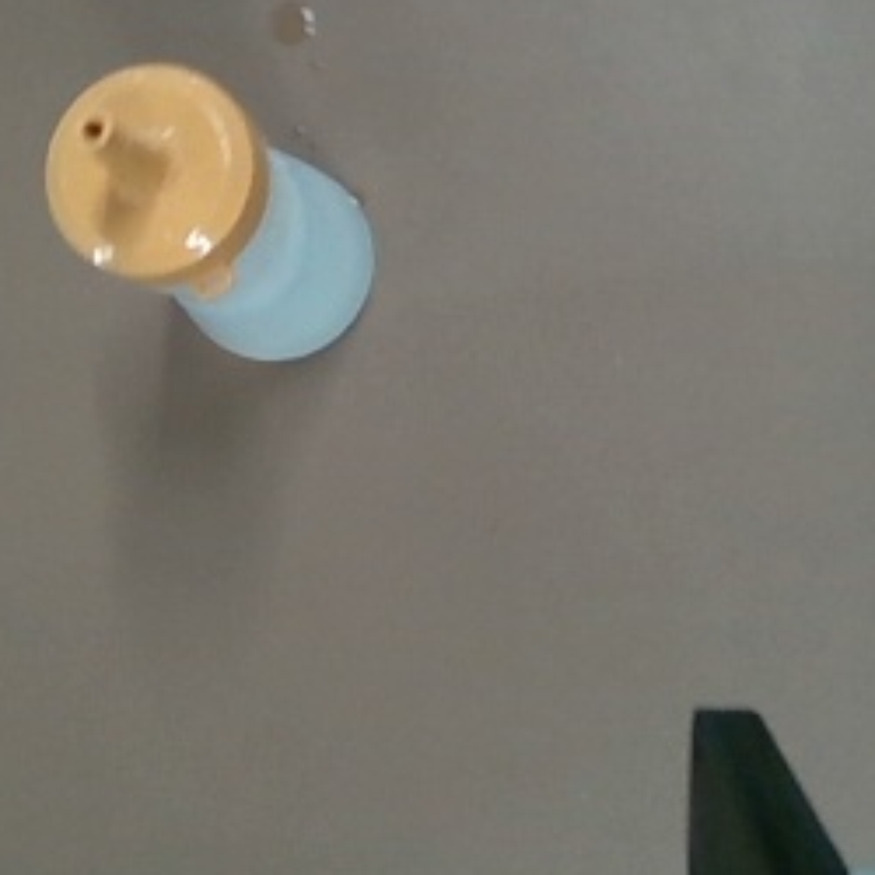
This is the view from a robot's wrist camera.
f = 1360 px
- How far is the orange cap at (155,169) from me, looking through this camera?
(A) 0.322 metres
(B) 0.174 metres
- A
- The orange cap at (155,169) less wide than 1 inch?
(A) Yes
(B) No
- B
